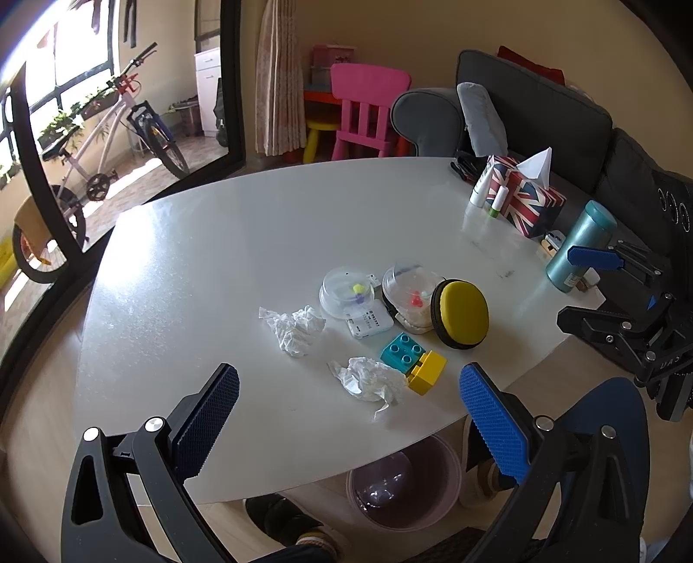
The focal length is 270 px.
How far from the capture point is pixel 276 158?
54.98 inches

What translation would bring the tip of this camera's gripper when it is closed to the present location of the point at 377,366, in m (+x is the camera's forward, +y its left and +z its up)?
(0.093, -0.024, -0.028)

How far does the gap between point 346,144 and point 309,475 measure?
53.74 inches

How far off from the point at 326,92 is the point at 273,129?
33.2cm

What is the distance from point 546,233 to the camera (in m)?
0.411

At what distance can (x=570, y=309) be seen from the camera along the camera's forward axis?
12.1 centimetres

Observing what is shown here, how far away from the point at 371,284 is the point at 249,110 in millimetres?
1409

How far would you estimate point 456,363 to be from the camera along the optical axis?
0.266 metres

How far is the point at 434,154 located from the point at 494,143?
0.654 feet

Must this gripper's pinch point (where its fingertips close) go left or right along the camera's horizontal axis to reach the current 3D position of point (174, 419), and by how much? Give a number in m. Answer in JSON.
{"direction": "left", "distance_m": 0.060}

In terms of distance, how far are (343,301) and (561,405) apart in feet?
3.043

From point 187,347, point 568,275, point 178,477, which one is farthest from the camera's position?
point 568,275

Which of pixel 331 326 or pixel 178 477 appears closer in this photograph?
pixel 178 477

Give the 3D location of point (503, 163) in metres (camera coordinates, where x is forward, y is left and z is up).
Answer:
(0.430, -0.315, 0.266)

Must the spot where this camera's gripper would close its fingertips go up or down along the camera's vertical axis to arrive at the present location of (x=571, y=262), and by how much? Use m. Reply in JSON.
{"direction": "up", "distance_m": 0.064}

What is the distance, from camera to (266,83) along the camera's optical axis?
3.149 feet

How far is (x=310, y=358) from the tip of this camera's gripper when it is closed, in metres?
0.137

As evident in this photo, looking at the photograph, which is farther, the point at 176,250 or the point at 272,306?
the point at 176,250

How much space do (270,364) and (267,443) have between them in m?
0.079

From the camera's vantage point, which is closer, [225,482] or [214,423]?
[214,423]

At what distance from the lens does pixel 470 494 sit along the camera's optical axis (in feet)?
1.531

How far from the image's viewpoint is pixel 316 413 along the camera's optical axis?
0.738 ft

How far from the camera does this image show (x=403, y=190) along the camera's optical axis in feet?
1.577

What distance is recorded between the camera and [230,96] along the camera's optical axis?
3.407ft

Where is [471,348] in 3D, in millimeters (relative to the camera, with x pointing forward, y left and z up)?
(278, -139, -63)

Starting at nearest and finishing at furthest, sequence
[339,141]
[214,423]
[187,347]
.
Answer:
[214,423]
[187,347]
[339,141]

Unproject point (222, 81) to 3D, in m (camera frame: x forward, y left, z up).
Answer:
(0.942, 0.667, 1.117)
